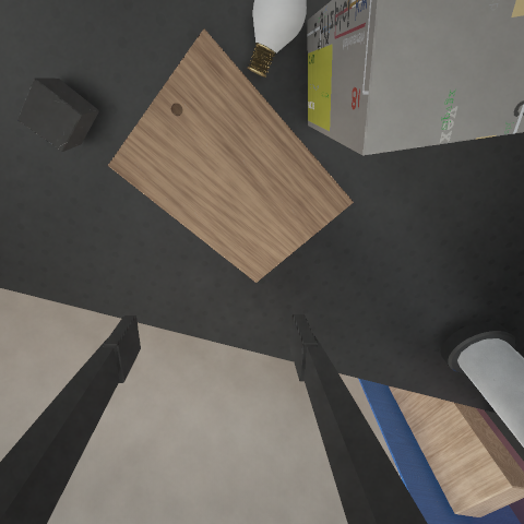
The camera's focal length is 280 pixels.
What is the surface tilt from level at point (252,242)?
0°
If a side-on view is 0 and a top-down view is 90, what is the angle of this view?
57°
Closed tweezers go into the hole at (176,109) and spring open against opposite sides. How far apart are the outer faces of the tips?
1.0 centimeters
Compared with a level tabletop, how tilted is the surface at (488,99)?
0°
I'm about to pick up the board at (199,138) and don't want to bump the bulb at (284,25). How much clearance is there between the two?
0.7 centimeters
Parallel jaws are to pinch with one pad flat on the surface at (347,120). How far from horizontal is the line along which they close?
0°
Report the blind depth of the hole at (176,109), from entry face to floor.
0.7 centimeters
